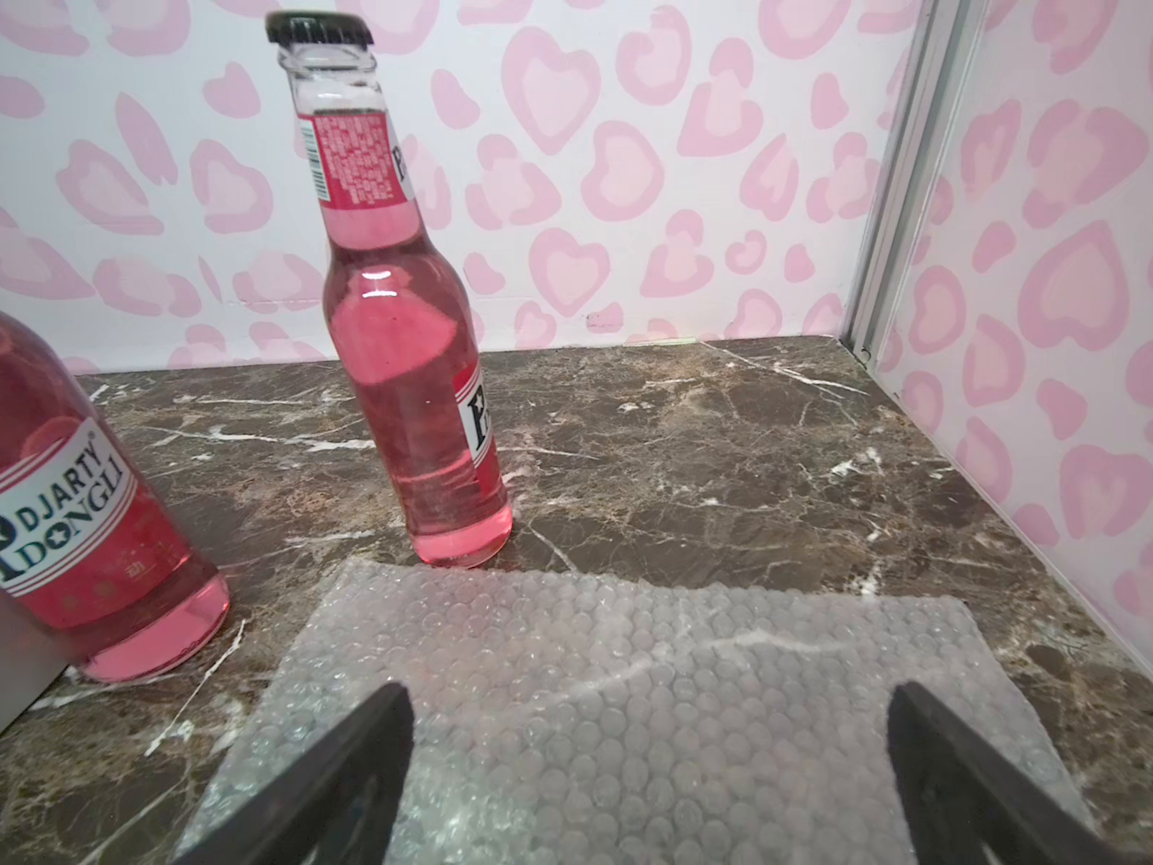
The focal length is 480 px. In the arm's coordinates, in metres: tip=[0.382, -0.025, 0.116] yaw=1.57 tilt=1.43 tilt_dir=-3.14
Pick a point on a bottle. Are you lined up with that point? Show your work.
Bottle: pixel (395, 301)
Going straight down, the gripper lands: below the picture
Gap right in the picture ≈ -0.094 m
Gap up in the picture ≈ 0.121 m
Picture right, in the arm's axes = (cos(yaw), sin(yaw)) = (cos(1.57), sin(1.57)) = (0.001, 1.000)
Picture up, in the arm's axes = (-sin(yaw), cos(yaw)) = (-1.000, 0.001)
Move = gap right * picture right + gap up * picture up = -0.094 * (0.001, 1.000) + 0.121 * (-1.000, 0.001) = (-0.121, -0.094) m
New position = tip + move = (0.382, -0.025) + (-0.121, -0.094) = (0.261, -0.119) m
Distance to move = sqrt((-0.121)^2 + (-0.094)^2) = 0.153 m
Lined up (within 0.02 m)? 0.153 >= 0.02, so no
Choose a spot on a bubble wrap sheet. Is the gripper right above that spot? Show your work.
Bubble wrap sheet: pixel (640, 722)
Going straight down, the gripper lands: below the picture
Gap right in the picture ≈ -0.006 m
Gap up in the picture ≈ 0.049 m
Picture right, in the arm's axes = (cos(yaw), sin(yaw)) = (cos(1.57), sin(1.57)) = (0.001, 1.000)
Picture up, in the arm's axes = (-sin(yaw), cos(yaw)) = (-1.000, 0.001)
Move = gap right * picture right + gap up * picture up = -0.006 * (0.001, 1.000) + 0.049 * (-1.000, 0.001) = (-0.049, -0.006) m
New position = tip + move = (0.382, -0.025) + (-0.049, -0.006) = (0.333, -0.031) m
Distance to move = sqrt((-0.049)^2 + (-0.006)^2) = 0.049 m
Lined up (within 0.02 m)? 0.049 >= 0.02, so no
